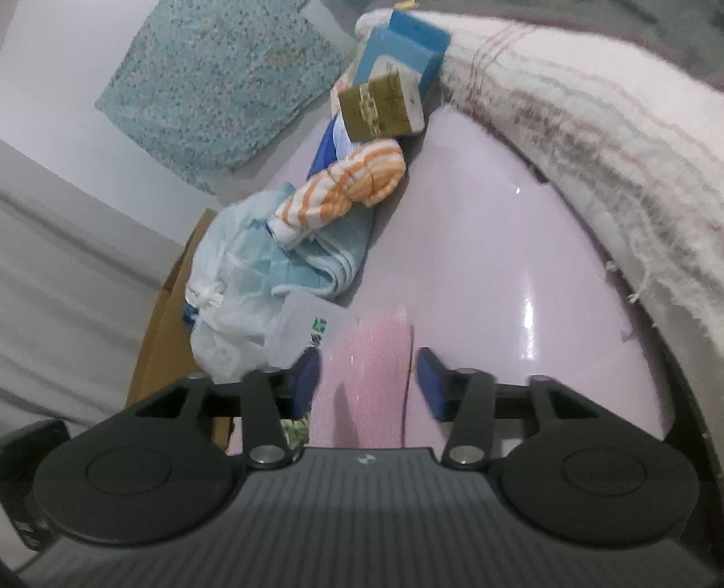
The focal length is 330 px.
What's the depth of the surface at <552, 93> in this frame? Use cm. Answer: 14.9
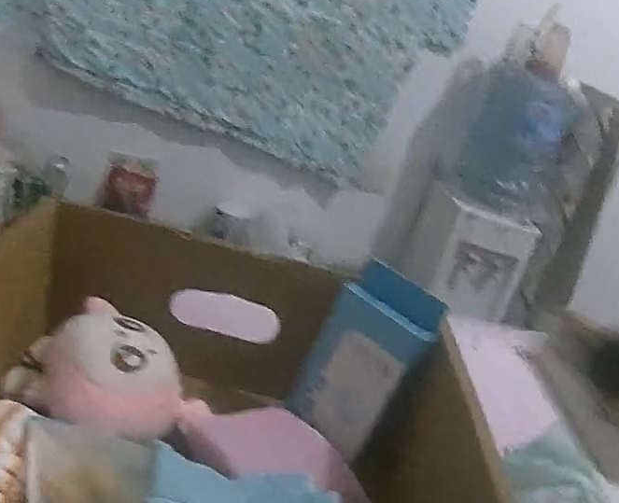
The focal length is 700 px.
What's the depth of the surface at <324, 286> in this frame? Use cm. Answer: 50.2
